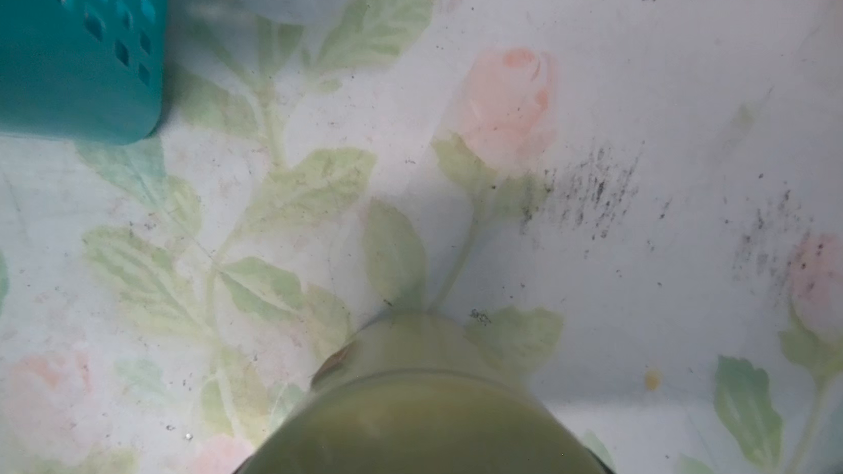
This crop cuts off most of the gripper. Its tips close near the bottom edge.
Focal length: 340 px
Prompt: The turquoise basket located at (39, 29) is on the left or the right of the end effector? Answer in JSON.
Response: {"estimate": "left"}

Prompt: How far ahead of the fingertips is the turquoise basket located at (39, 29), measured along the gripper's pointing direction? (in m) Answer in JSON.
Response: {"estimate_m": 0.032}

